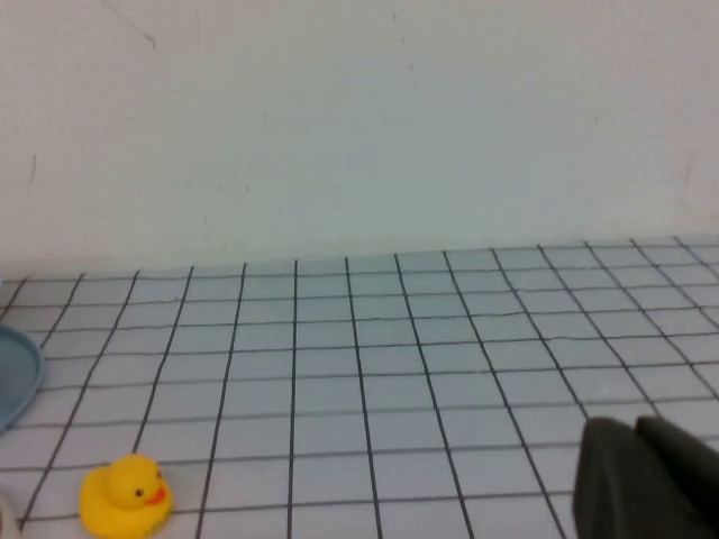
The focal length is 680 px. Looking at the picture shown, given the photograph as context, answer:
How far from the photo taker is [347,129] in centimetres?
60.5

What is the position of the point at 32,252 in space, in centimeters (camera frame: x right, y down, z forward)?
(-29.2, -2.4, 62.8)

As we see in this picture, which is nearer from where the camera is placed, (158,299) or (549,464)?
(549,464)

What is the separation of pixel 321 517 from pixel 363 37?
38.0cm

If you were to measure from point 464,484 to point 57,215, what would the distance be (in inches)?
16.88

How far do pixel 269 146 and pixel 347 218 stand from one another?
10.3 cm

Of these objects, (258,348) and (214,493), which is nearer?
(214,493)

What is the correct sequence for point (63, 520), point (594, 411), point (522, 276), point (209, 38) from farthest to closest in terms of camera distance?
point (522, 276) → point (209, 38) → point (594, 411) → point (63, 520)

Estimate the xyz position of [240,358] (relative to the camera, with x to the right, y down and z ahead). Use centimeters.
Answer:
(-8.5, 6.2, 52.3)

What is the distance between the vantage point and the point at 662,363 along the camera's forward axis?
525 mm

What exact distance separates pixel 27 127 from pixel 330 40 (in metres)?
0.265

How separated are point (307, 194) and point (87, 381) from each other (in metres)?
0.255

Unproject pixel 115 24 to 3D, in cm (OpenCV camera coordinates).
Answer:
(-18.6, -20.1, 54.2)

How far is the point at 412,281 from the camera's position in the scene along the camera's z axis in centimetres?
63.3

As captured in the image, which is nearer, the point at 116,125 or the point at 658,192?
the point at 116,125

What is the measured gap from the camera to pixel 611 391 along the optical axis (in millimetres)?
495

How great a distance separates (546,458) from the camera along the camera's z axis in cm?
43.4

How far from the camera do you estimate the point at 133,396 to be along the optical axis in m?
0.482

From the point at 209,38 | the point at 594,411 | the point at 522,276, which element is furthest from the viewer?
the point at 522,276

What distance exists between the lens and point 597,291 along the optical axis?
621mm

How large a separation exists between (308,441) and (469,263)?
0.290 meters

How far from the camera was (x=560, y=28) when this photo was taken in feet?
1.900

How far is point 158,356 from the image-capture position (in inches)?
20.65
